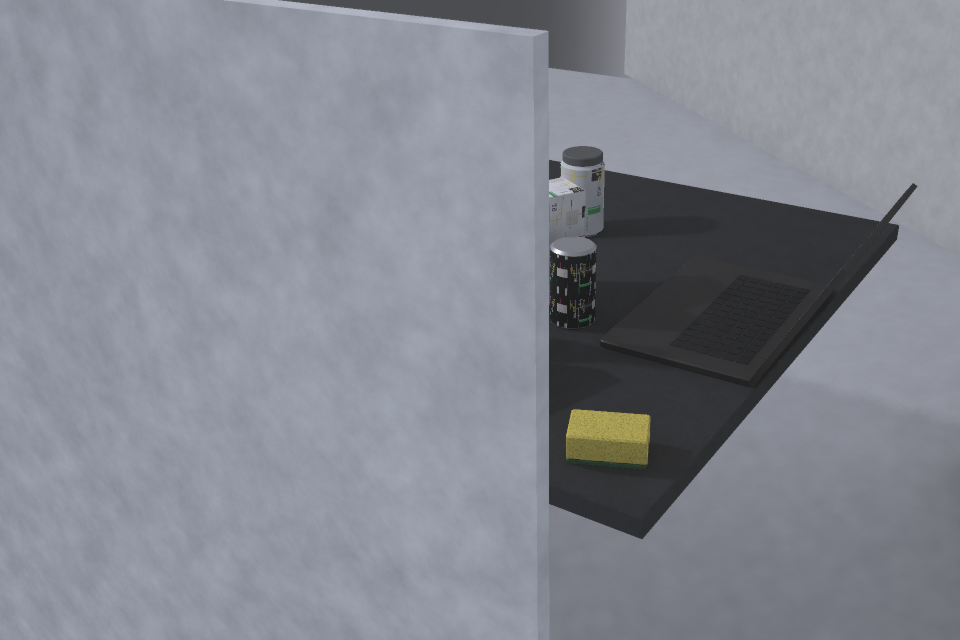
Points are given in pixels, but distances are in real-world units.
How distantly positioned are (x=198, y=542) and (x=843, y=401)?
7.483 feet

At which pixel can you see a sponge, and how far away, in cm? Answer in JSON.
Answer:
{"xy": [608, 439], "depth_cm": 122.2}

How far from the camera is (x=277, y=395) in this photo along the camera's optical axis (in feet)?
3.452

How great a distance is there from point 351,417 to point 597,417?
0.370 metres

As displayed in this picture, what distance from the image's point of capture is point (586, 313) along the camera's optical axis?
1.533 meters

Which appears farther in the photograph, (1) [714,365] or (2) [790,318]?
(2) [790,318]

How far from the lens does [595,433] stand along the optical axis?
4.043ft

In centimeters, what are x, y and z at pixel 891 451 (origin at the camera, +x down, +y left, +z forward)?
(35.0, -109.6, 284.5)

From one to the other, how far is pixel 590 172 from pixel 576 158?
0.110 ft

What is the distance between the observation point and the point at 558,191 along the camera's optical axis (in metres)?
1.560

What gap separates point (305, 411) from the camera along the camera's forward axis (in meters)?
1.036

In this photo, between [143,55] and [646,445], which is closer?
[143,55]

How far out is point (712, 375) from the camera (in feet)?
4.624

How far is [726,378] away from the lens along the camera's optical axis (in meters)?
1.399

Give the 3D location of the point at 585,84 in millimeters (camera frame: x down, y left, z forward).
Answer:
(-1378, -617, 6247)

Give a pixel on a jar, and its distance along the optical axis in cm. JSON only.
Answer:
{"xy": [590, 178], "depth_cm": 179.4}

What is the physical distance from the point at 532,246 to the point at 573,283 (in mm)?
716

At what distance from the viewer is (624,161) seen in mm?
5005

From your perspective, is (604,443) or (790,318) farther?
(790,318)
